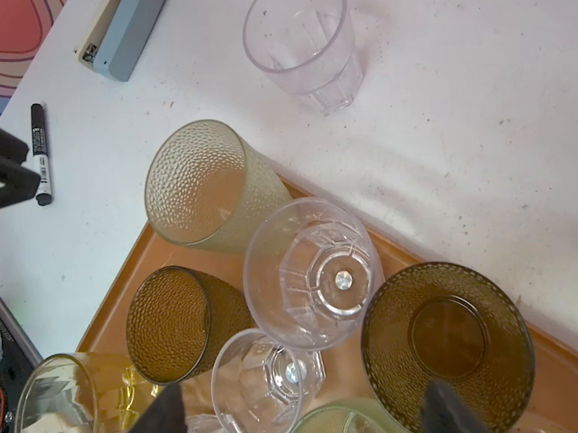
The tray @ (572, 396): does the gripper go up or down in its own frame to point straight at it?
down

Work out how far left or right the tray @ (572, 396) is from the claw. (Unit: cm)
right by 16.9 cm

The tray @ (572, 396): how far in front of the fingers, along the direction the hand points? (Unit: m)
0.090 m

